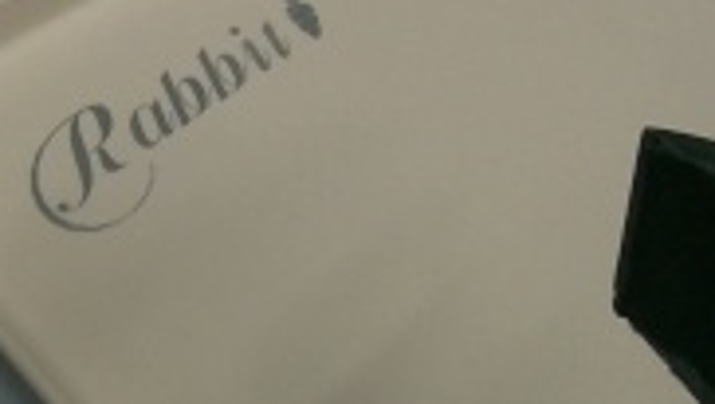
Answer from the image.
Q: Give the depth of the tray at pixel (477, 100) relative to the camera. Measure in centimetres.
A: 24.6 centimetres.
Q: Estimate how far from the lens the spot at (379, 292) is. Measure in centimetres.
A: About 20.3 centimetres from the camera.
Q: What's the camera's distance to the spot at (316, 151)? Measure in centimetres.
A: Roughly 22.3 centimetres from the viewpoint.
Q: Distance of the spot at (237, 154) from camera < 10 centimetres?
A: No.
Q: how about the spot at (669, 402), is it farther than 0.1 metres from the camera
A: Yes.
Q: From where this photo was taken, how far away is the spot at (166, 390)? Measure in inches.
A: Around 7.0 inches.
